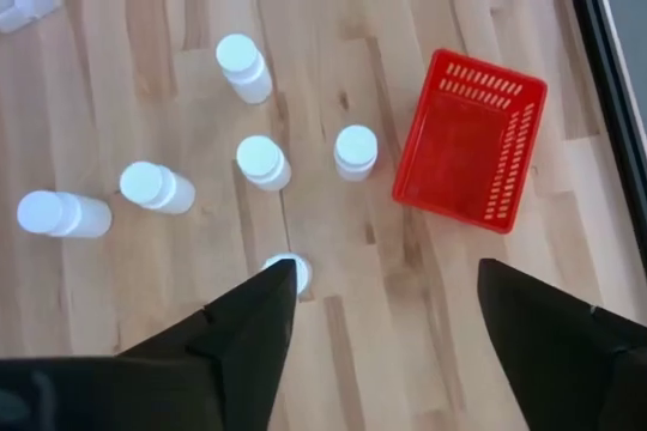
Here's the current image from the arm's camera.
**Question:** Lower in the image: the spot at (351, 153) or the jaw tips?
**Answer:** The jaw tips.

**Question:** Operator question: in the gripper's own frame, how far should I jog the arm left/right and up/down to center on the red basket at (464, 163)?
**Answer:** Right: 9.9cm, down: 4.0cm.

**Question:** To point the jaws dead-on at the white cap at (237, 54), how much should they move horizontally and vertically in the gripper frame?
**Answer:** Left: 11.9cm, up: 6.6cm.

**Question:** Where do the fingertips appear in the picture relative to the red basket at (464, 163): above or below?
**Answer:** Below.

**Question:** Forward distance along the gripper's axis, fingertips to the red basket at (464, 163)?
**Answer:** 30.9cm.

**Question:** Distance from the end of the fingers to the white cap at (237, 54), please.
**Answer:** 30.7cm.

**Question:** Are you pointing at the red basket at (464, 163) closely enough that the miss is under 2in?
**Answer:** No.

